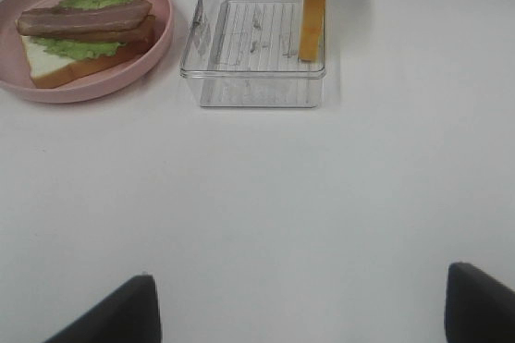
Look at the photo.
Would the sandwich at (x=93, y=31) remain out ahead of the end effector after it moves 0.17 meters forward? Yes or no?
Yes.
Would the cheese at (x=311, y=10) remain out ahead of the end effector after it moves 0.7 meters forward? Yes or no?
No.
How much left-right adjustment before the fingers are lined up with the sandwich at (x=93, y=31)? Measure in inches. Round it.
Estimate: 8 inches to the left.
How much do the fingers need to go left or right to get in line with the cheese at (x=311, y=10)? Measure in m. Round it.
Just about 0.02 meters to the right.
